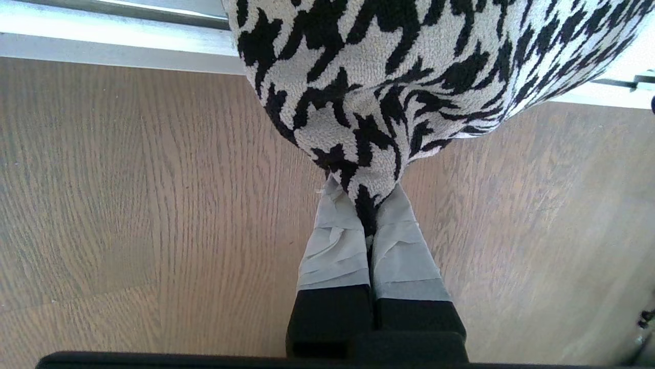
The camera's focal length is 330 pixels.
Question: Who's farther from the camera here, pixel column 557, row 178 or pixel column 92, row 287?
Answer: Pixel column 557, row 178

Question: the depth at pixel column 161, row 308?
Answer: 14.1 inches

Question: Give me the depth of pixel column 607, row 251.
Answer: 37.3 inches

